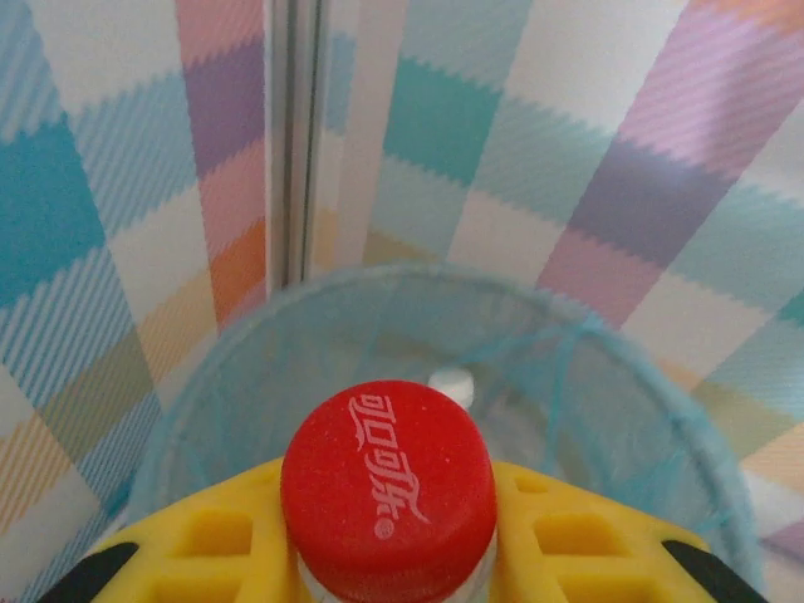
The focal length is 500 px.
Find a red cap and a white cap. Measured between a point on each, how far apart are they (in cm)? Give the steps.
Red cap: at (390, 503), depth: about 6.5 cm
White cap: at (454, 382), depth: about 34.1 cm
Gap in the image plane: about 5.0 cm
Depth gap = 34.1 - 6.5 = 27.6 cm
Straight-line distance = sqrt(gap in the image plane^2 + depth gap^2) = sqrt(5.0^2 + 27.6^2) = 28.0 cm
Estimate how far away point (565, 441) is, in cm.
32.2
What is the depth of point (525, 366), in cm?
32.2
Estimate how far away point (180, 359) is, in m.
0.470
